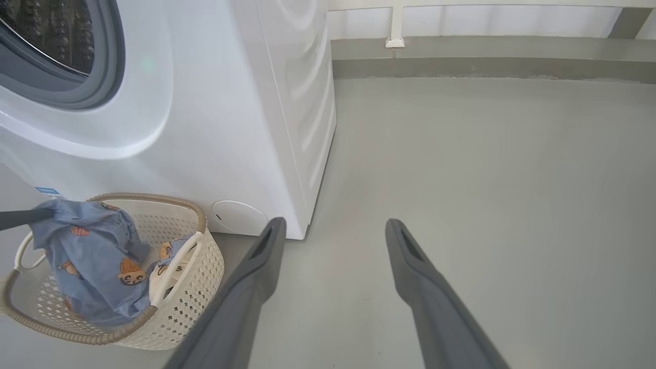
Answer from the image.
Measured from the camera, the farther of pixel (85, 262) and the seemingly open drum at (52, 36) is the seemingly open drum at (52, 36).
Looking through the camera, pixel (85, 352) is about 381 millimetres away.
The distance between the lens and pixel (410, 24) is 882 millimetres.
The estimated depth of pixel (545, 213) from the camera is 449 millimetres.
